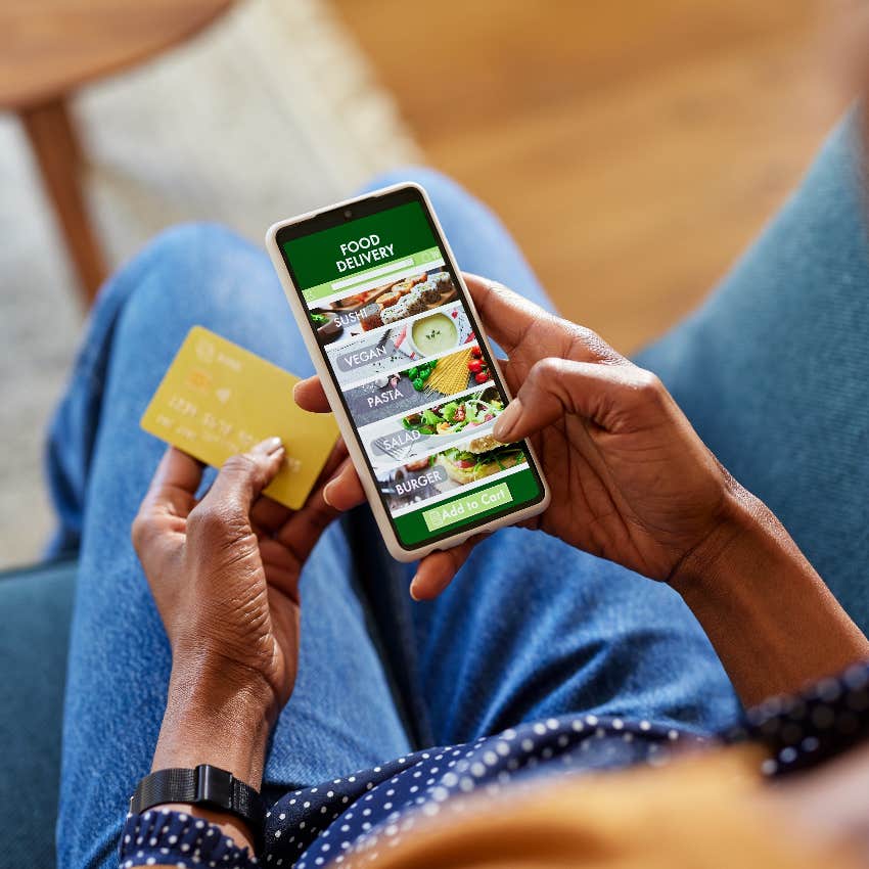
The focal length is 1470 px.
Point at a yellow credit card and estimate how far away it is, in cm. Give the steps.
Location: (239, 412)
Opposite edges: (168, 371), (323, 463)
Apparent span = √((323 − 168)² + (463 − 371)²) = 180 px
Real span ≈ 8.4 cm
Depth = focal length × real span / apparent span = 1470 × 8.4 / 180 = 68.6 cm
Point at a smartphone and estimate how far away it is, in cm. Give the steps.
Location: (407, 370)
Opposite edges: (336, 204), (474, 533)
Apparent span = √((474 − 336)² + (533 − 204)²) = 357 px
Real span ≈ 15.5 cm
Depth = focal length × real span / apparent span = 1470 × 15.5 / 357 = 63.8 cm
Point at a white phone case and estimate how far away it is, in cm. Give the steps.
Location: (339, 406)
Opposite edges: (315, 213), (453, 544)
Apparent span = √((453 − 315)² + (544 − 213)²) = 359 px
Real span ≈ 15.4 cm
Depth = focal length × real span / apparent span = 1470 × 15.4 / 359 = 63.1 cm
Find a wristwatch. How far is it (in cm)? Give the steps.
Location: (201, 793)
Opposite edges: (139, 783), (262, 804)
Apparent span = √((262 − 139)² + (804 − 783)²) = 125 px
Real span ≈ 4.8 cm
Depth = focal length × real span / apparent span = 1470 × 4.8 / 125 = 56.4 cm
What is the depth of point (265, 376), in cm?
68.8
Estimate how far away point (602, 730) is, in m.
0.535
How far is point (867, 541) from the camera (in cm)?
63.7
